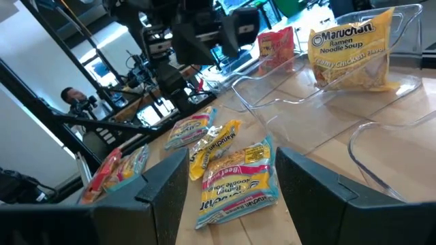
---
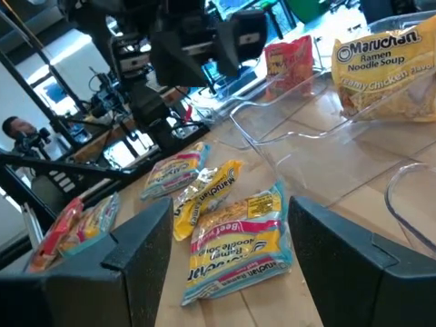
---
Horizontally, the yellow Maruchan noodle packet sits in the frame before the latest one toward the right.
